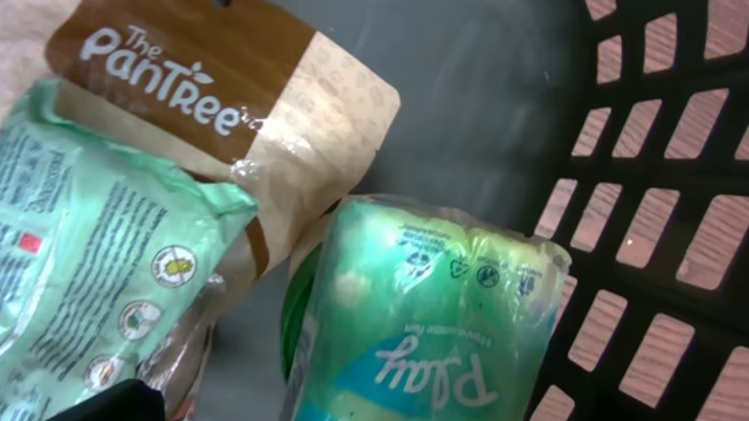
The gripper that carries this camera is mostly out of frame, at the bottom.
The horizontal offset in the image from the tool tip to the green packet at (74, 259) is 3.5 inches left.
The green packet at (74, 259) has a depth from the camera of 5.3 inches.
